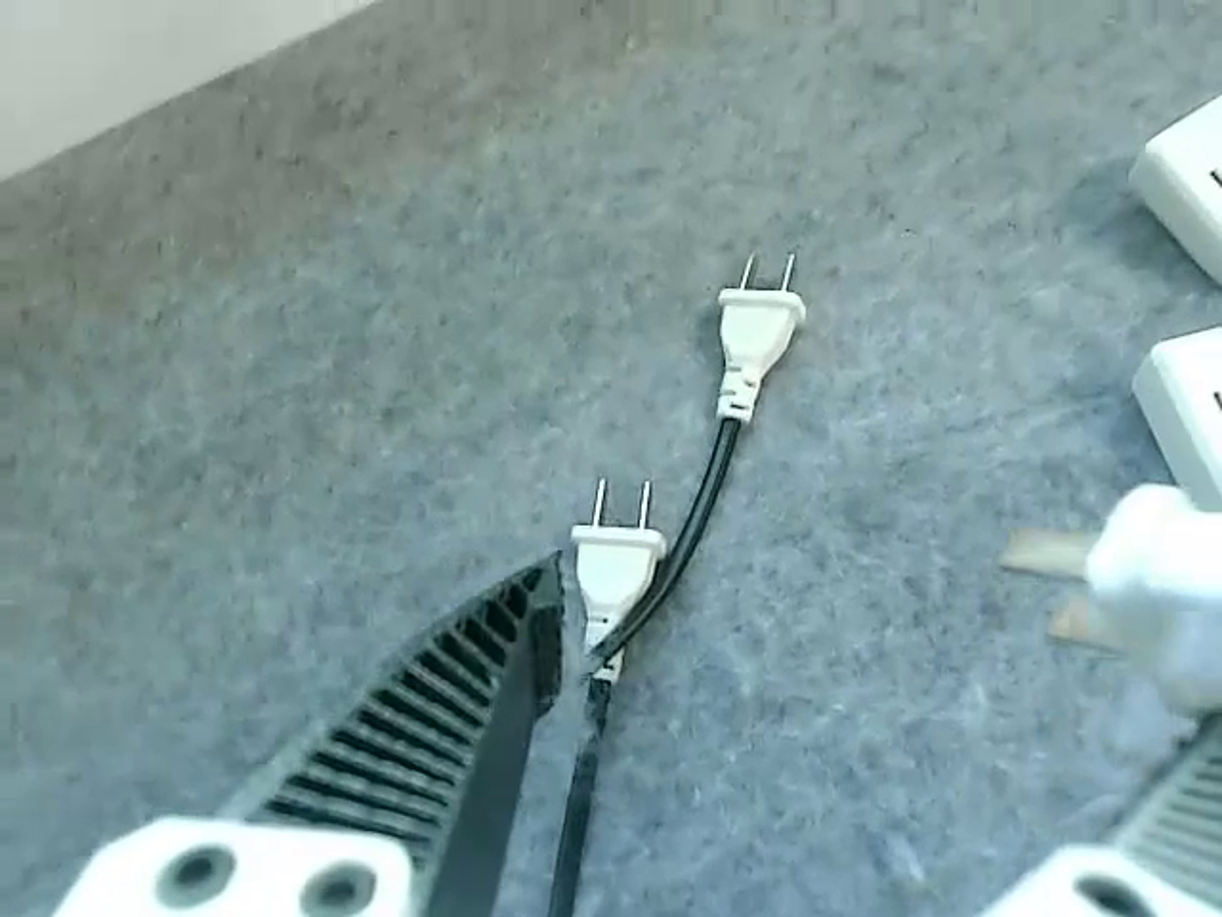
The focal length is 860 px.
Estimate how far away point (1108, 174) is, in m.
0.28
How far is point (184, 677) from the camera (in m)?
0.27
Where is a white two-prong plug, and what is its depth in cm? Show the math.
Pixel: (617, 554)
Edges: (577, 566), (662, 555)
Size in the image = sqrt((662 - 577)^2 + (566 - 555)^2) = 86 px
True size ≈ 2.4 cm
Depth = focal length * true size / size in the image = 860 * 2.4 / 86 = 24.0 cm
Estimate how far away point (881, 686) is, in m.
0.22
